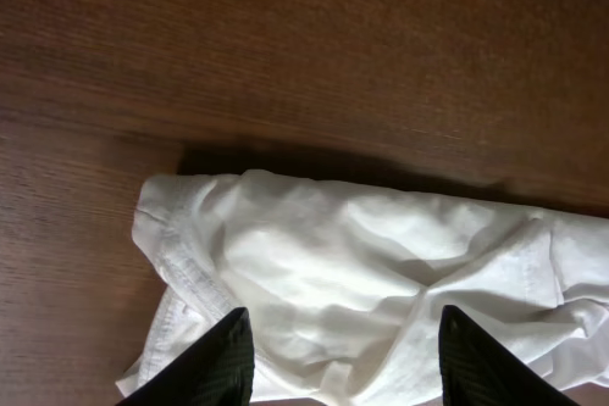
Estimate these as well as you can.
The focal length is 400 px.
### How far should the end effector advance along its axis to be level with the white cloth located at (604, 295)?
approx. 5.0 inches

### Q: lateral offset of the white cloth located at (604, 295) from the end effector's fingertips.
6.5 inches right

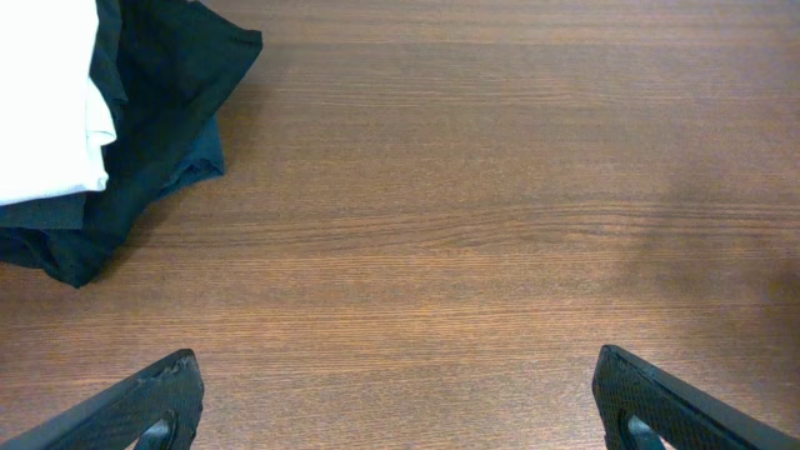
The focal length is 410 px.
### How far should the end effector advance along its axis to be level with the white cloth located at (56, 123)?
approx. 8.0 inches

### Q: lateral offset of the white cloth located at (56, 123) from the end effector's fingertips.
9.2 inches left

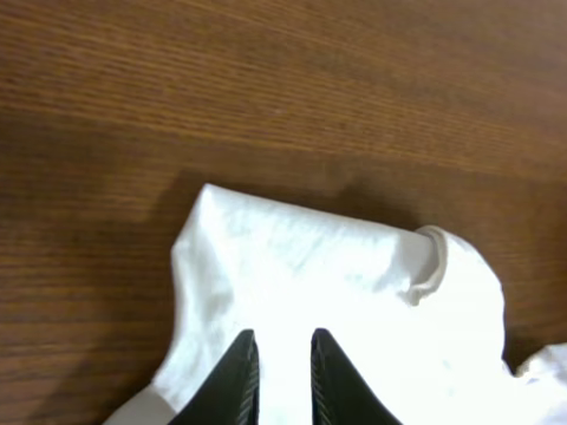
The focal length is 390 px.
### How far should the end effector advance along its axis to be level with the white cloth located at (288, 269)?
approx. 2.1 inches

